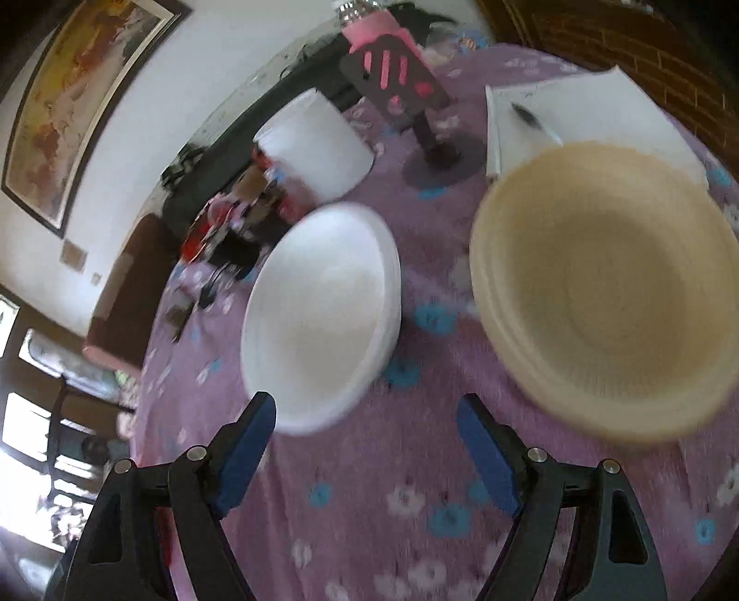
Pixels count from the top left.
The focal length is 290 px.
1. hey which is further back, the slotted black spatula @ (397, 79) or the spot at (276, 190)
the spot at (276, 190)
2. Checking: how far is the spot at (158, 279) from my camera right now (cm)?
129.5 centimeters
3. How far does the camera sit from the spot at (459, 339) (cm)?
14.7 centimeters
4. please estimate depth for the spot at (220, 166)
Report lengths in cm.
112.5 centimeters
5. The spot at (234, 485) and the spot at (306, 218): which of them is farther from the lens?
the spot at (306, 218)
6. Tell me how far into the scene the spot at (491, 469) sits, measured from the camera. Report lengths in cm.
7.6 centimeters
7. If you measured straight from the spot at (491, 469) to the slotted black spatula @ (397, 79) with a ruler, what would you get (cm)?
24.2 centimeters
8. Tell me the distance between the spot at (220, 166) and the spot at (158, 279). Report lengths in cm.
72.5 centimeters
